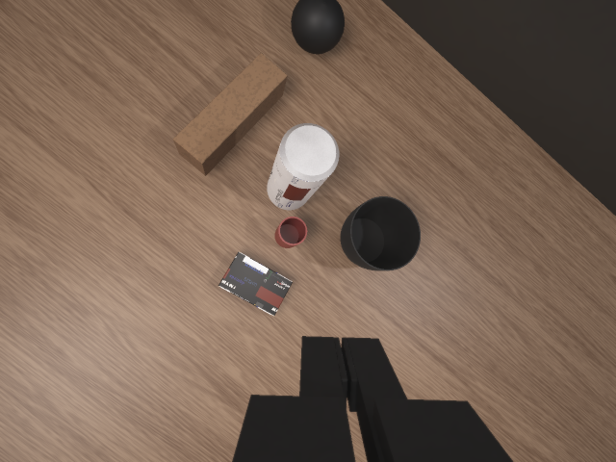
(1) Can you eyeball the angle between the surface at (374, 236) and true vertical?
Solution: ~90°.
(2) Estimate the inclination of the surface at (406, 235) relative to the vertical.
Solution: ~5°.
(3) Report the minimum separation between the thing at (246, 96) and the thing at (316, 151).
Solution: ~2.2 inches.
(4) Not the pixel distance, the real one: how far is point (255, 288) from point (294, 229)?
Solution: ~3.3 inches.
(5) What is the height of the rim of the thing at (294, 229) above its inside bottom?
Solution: ~1.6 inches.
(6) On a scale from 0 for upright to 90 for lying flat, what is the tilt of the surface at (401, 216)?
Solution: ~3°.
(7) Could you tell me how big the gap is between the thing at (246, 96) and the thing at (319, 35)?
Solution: ~2.2 inches.
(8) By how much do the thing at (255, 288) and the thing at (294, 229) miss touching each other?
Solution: ~1.2 inches.
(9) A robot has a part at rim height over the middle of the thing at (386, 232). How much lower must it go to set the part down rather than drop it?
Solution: ~2.7 inches.
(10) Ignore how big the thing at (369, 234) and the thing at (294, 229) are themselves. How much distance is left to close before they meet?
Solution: ~1.6 inches.
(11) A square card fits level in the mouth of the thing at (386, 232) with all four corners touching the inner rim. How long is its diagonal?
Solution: ~3.0 inches.
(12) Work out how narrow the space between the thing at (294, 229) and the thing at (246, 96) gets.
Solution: ~4.1 inches.
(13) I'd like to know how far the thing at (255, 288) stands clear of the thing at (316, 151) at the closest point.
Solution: ~2.8 inches.
